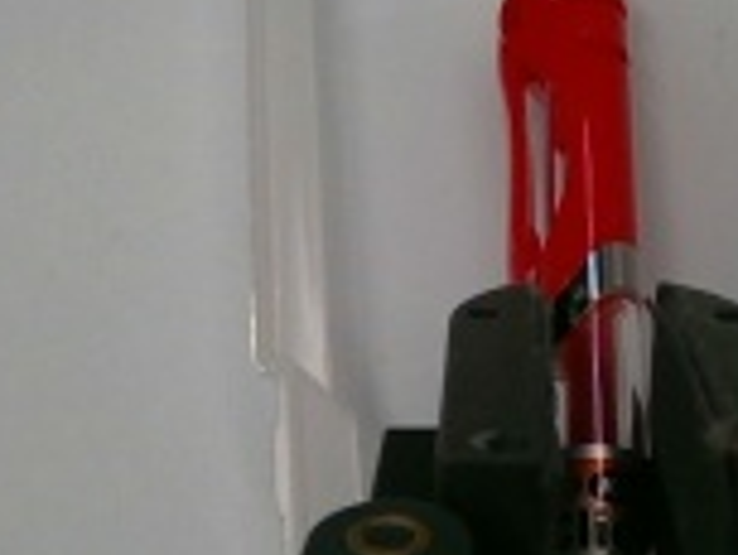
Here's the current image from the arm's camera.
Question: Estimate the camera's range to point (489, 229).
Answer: 13.2 cm

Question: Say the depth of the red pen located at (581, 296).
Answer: 9.4 cm

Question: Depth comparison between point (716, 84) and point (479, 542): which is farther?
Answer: Point (716, 84)

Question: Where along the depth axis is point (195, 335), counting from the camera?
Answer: 13.7 cm

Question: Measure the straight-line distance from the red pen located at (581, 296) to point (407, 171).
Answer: 5.0 cm

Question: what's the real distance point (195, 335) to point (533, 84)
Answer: 5.5 cm

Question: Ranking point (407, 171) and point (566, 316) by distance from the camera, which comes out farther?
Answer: Point (407, 171)

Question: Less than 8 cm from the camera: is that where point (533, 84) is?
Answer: No

